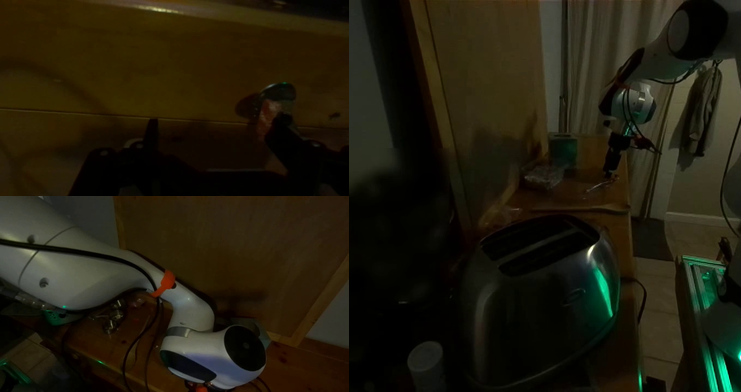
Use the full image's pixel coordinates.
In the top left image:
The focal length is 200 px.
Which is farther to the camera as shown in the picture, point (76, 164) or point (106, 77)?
point (76, 164)

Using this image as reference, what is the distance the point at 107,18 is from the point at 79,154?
13.0cm

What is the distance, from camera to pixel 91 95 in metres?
0.150

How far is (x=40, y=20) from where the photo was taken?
11.8 centimetres

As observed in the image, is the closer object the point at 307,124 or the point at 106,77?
the point at 106,77

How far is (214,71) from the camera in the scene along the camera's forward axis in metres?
0.145

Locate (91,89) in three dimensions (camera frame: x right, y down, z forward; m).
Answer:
(-0.062, -0.007, 0.147)

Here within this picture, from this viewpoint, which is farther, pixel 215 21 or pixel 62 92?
pixel 62 92

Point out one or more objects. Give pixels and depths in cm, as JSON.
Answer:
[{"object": "silver spoon", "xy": [281, 91], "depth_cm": 15.6}]

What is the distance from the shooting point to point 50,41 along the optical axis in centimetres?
12.5

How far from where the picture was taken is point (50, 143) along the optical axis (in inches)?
6.95

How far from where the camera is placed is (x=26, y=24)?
119mm

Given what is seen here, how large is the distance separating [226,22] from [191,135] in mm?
100

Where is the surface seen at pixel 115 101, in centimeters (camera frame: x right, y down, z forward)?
(-4.7, 0.2, 15.4)

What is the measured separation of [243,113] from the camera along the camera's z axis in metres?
0.169

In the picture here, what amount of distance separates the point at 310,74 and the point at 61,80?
0.598 feet

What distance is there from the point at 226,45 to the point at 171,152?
0.371 ft

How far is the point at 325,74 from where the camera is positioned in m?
0.151
